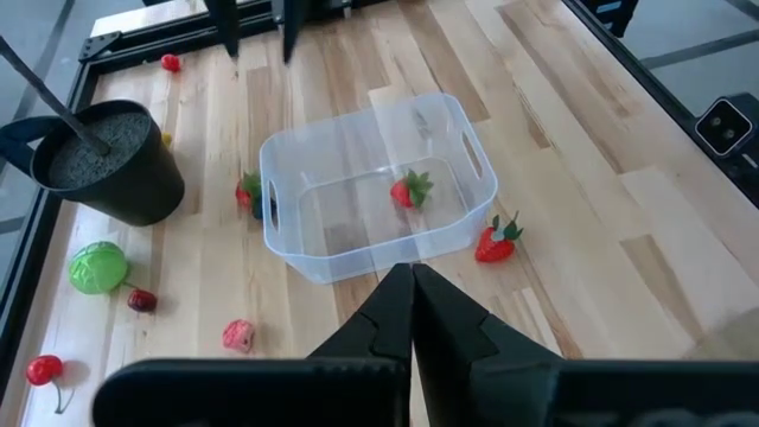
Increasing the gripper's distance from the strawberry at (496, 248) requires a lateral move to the left.
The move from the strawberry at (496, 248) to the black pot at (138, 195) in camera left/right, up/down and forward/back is 34.9 cm to the left, 5.0 cm up and 4.0 cm forward.
